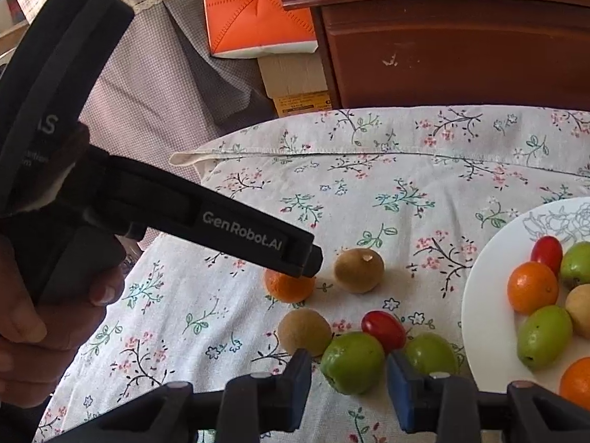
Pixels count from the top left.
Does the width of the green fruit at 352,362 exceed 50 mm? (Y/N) N.
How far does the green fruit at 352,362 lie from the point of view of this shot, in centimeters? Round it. The green fruit at 352,362 sits about 18 cm away.
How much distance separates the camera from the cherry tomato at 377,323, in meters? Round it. About 0.20 m.
